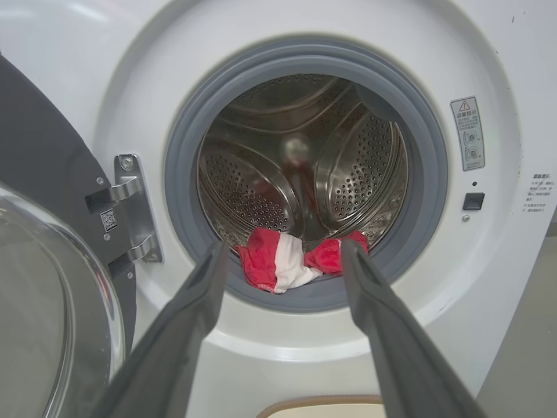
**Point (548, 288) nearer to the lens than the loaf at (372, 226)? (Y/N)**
I can't find the loaf in this picture.

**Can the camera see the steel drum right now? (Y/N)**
Y

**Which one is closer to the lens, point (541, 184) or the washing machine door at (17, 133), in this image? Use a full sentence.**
Of point (541, 184) and the washing machine door at (17, 133), the camera is closer to the washing machine door at (17, 133).

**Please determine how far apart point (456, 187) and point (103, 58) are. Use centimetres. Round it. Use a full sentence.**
The real-world distance between point (456, 187) and point (103, 58) is approximately 40 centimeters.

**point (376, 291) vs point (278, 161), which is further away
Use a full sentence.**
Of point (376, 291) and point (278, 161), the one sitting further away is point (278, 161).

